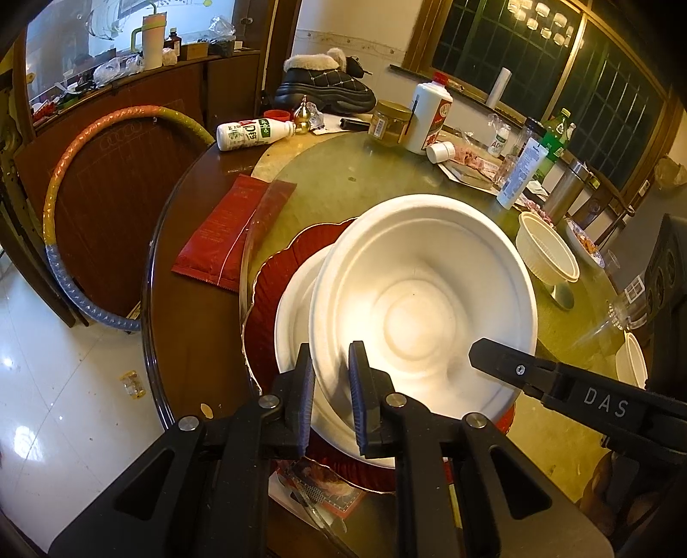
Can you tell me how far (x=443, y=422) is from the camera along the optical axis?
7.1 centimetres

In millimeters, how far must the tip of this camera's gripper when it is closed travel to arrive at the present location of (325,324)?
26

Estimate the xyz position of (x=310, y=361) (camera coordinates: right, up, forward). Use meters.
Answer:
(-0.009, -0.033, 0.107)

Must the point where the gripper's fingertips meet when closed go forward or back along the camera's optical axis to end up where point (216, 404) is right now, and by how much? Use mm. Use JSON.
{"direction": "forward", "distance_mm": 52}

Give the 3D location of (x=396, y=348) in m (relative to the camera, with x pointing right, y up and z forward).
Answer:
(0.040, -0.041, 0.154)

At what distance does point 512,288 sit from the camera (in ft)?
0.44

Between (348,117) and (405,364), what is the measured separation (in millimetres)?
624

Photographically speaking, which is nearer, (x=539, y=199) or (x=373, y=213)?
(x=373, y=213)

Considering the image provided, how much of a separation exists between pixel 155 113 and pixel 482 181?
1.08 m

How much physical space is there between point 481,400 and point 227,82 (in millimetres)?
1496

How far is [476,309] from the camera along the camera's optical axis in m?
0.15

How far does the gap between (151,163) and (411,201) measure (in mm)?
1101

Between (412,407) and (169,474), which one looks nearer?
(169,474)

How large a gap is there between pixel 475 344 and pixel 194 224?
316mm

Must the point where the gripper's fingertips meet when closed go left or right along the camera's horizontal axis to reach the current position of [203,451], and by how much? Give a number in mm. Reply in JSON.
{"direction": "left", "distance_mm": 38}

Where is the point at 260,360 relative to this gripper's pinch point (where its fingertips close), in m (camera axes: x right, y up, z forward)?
(-0.037, -0.007, 0.002)

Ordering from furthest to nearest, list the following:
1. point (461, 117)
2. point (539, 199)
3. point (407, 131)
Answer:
point (461, 117), point (539, 199), point (407, 131)

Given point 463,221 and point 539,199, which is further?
point 539,199

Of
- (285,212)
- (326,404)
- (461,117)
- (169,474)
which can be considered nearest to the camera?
(169,474)

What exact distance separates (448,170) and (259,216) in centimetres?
39.4

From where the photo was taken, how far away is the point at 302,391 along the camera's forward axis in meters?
0.09

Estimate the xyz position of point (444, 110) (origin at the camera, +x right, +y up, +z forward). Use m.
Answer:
(0.219, 0.331, 0.400)

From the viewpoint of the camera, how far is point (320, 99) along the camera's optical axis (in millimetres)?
515

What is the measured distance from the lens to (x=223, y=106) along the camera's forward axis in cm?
106.3

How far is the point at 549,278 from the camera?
0.30 m

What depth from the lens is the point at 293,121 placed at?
470 millimetres

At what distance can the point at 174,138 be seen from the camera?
0.84 m
